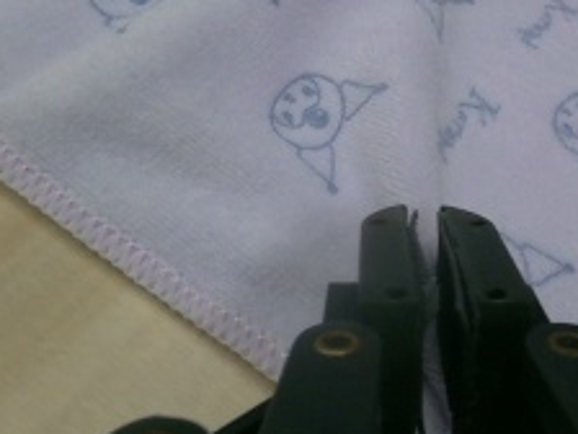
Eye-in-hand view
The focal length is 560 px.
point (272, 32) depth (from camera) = 154 mm
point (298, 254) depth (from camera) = 116 mm
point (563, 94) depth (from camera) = 167 mm
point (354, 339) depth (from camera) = 71 mm
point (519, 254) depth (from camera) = 136 mm
